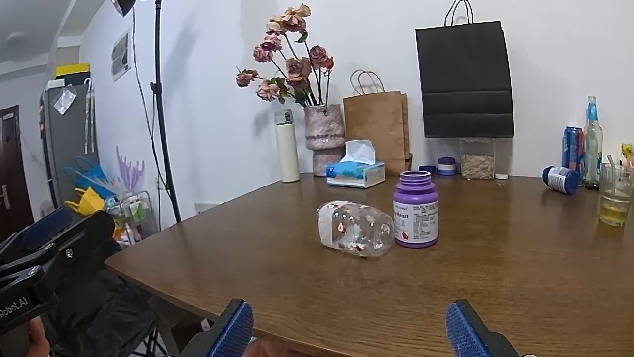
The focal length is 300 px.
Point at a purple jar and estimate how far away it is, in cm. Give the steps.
Pixel: (415, 194)
Endpoints: (415, 171), (415, 247)
Size in the image = 247 − 171 = 76 px
Real size ≈ 10.2 cm
Depth = focal length × real size / size in the image = 300 × 10.2 / 76 = 40.3 cm
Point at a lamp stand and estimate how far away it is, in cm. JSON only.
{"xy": [156, 87], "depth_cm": 85.7}
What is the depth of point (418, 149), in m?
0.918
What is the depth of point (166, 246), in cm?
48.6
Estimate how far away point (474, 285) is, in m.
0.299
